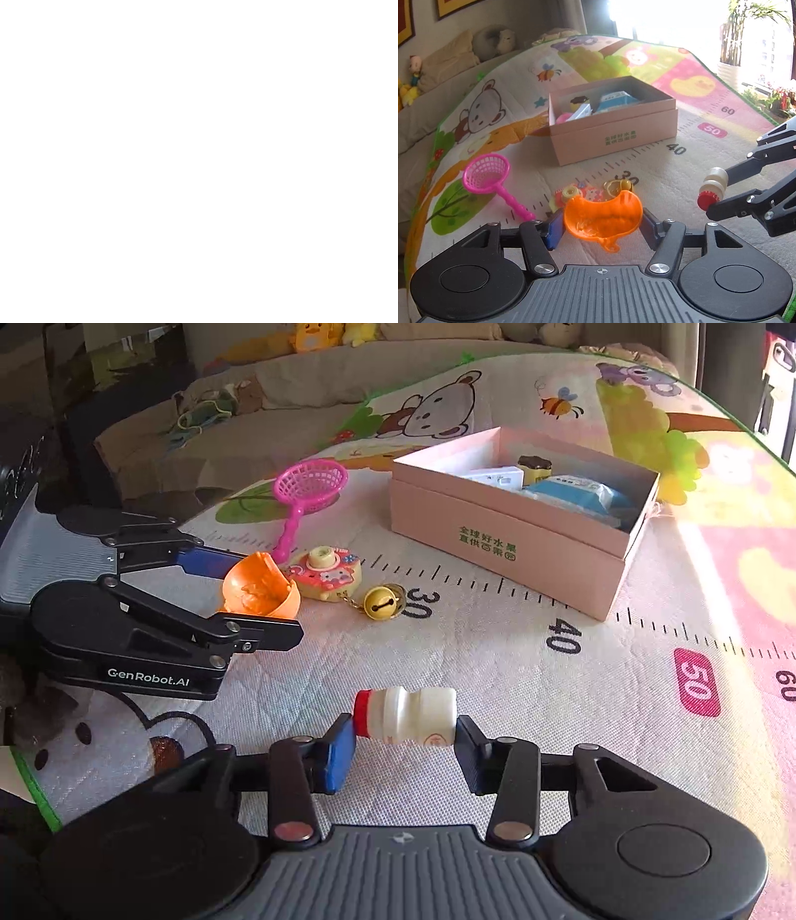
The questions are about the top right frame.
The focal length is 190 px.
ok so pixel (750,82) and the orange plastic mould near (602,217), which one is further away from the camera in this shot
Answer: Pixel (750,82) sits farther back.
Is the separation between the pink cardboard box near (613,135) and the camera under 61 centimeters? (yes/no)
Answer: Yes
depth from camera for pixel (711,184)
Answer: Maybe 15.3 centimeters.
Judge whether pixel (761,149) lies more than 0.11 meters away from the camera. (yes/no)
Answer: Yes
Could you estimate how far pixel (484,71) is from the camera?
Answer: 99.8 centimeters, roughly.
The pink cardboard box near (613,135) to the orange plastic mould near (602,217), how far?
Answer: ~17.0 centimeters
